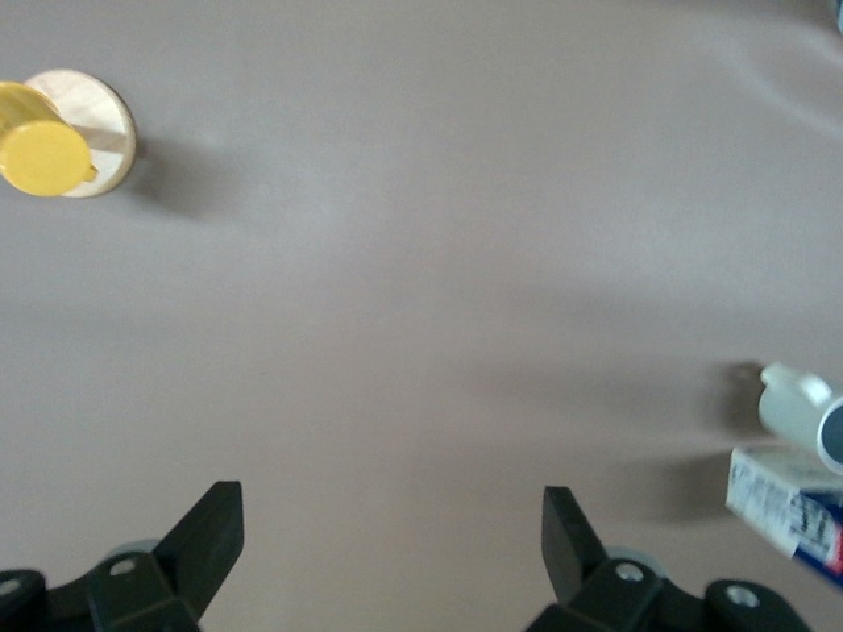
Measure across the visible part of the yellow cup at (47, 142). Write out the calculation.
True size ≈ 8.6 cm
Opposite edges: (47, 99), (47, 195)
Size in pixels = 195 - 99 = 96 px
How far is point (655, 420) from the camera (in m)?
0.605
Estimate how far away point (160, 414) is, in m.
0.601
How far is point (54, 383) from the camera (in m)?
0.594
